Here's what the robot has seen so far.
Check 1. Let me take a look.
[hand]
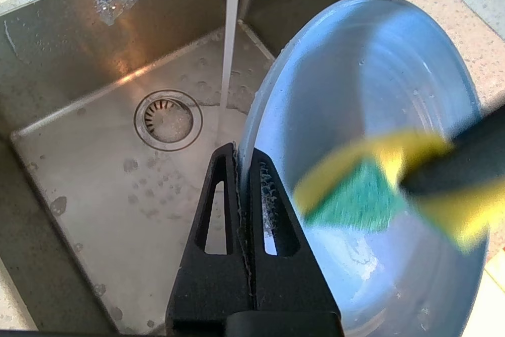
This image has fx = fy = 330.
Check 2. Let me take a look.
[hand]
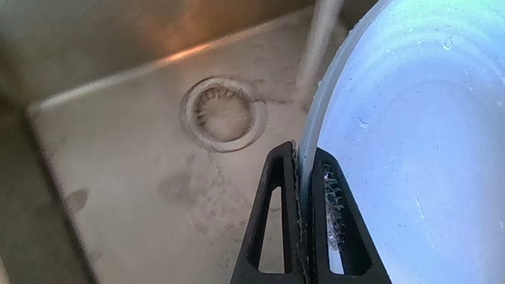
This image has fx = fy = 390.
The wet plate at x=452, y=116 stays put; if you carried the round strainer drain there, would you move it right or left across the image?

right

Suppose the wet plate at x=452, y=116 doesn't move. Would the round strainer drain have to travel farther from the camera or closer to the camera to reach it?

closer

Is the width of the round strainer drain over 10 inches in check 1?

no

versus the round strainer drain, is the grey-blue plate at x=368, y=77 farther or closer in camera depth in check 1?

closer

